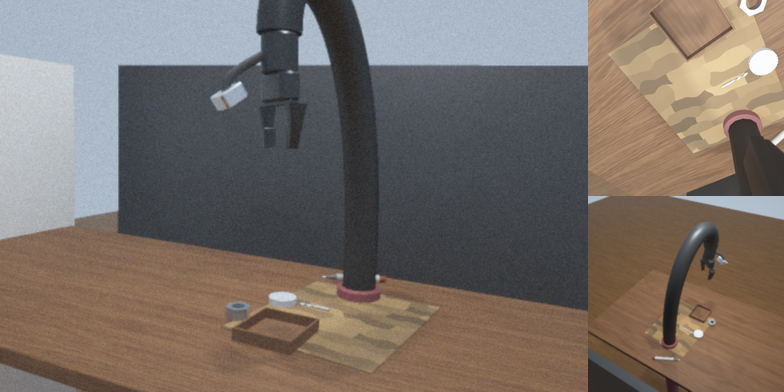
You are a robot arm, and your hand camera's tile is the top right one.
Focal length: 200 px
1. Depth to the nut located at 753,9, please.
About 32.1 centimeters.
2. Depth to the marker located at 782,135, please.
About 48.4 centimeters.
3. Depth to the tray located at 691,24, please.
About 35.1 centimeters.
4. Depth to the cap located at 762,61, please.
About 37.6 centimeters.
